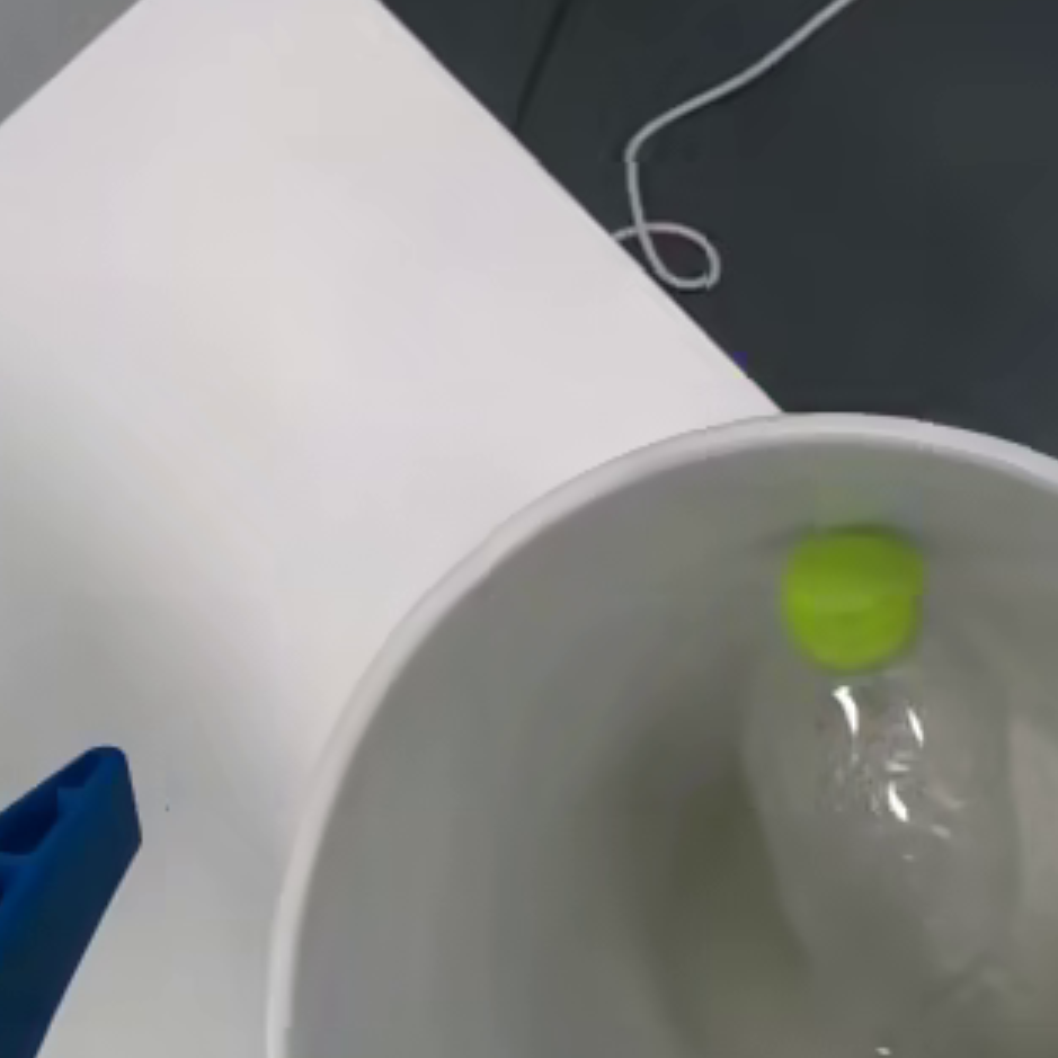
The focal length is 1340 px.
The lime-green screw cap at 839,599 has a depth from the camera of 0.28m.
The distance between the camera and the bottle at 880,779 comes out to 0.42m.
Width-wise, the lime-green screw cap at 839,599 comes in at 0.03m.
